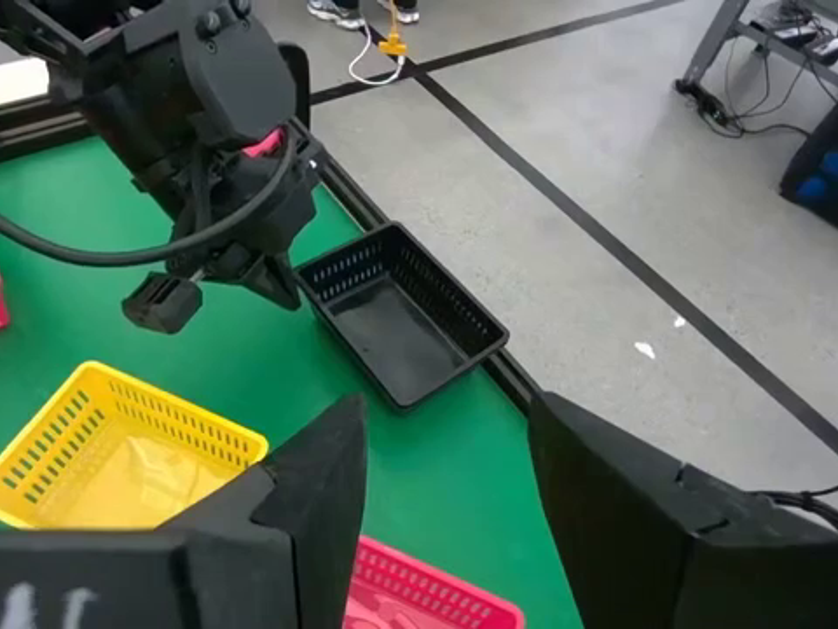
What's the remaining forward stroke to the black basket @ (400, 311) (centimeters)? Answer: ~38.2 cm.
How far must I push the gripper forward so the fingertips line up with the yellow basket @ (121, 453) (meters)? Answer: ~0.255 m.
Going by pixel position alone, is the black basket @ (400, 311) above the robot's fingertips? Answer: Yes.
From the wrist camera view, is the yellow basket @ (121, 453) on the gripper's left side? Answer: Yes.
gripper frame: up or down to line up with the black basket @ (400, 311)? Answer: Down.
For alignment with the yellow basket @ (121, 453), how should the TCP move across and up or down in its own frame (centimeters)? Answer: Left by 21.0 cm / down by 18.3 cm.
